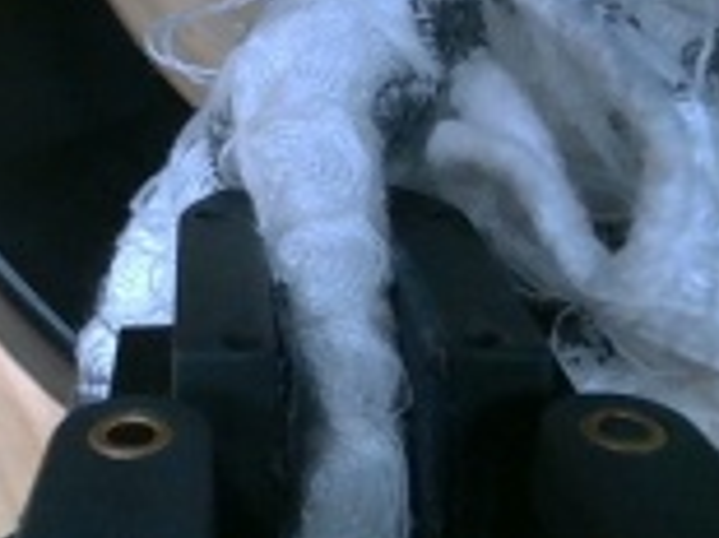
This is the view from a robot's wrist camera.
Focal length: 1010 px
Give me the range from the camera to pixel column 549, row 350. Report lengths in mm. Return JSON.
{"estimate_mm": 76}
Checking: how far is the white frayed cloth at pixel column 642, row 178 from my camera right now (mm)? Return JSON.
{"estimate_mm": 98}
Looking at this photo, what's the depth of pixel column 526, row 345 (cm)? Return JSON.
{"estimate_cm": 8}
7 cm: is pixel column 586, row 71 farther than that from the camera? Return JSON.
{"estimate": true}
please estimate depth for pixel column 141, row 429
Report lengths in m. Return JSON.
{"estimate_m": 0.07}
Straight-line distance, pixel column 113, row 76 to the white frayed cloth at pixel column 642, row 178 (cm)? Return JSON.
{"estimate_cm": 8}
